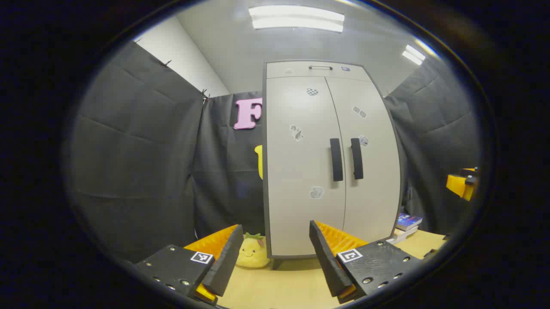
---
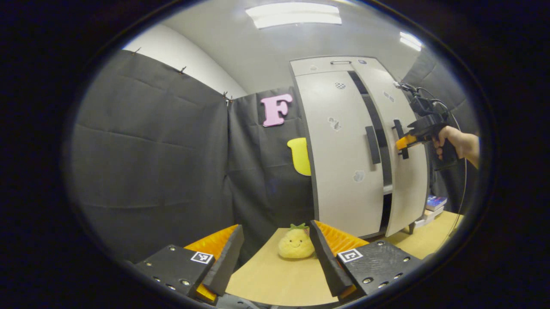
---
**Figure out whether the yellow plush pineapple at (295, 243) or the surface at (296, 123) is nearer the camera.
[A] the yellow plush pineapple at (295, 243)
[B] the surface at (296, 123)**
A

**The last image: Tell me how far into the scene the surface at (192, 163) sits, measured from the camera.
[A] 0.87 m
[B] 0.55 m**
A

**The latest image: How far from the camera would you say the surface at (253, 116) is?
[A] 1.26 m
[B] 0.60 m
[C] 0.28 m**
A

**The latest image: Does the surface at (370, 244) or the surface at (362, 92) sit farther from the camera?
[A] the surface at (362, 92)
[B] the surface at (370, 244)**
A

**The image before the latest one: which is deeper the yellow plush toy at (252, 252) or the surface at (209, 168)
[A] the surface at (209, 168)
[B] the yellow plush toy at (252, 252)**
A

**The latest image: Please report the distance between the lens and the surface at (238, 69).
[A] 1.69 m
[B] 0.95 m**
A

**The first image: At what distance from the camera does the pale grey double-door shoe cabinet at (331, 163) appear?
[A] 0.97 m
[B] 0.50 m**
B

